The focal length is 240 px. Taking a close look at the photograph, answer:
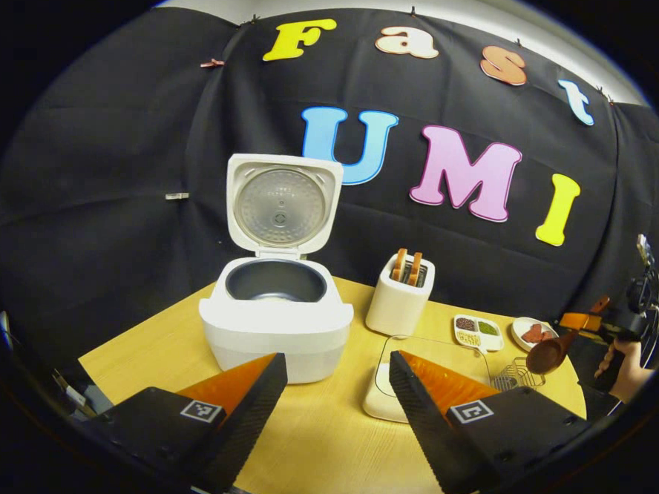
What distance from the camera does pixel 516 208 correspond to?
1.997 feet

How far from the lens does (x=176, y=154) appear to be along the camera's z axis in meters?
0.737

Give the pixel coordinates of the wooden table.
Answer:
[335, 437]

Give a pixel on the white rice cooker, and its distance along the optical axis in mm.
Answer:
(278, 325), 273 mm

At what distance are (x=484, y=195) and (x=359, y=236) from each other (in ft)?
1.494

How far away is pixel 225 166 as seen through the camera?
0.823m

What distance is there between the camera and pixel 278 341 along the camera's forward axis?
0.270m

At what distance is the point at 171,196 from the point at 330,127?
67.5 centimetres

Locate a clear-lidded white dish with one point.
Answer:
[383,404]

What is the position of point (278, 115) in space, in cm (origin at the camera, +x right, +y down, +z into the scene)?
(-18.7, -54.1, 72.4)

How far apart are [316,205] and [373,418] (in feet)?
1.614

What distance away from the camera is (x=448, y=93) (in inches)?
21.48

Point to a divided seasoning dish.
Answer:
[476, 331]

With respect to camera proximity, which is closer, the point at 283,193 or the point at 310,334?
the point at 310,334

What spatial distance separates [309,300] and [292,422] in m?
0.278

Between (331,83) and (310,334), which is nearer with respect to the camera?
(310,334)

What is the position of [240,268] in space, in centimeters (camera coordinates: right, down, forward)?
(-18.8, 5.0, 47.2)

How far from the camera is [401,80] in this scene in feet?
1.885

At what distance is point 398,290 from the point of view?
47.4 centimetres

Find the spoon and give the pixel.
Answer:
(543, 357)

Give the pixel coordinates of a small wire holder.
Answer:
(516, 374)

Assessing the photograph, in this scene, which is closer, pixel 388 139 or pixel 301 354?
pixel 301 354

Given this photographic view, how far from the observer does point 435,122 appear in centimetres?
60.8
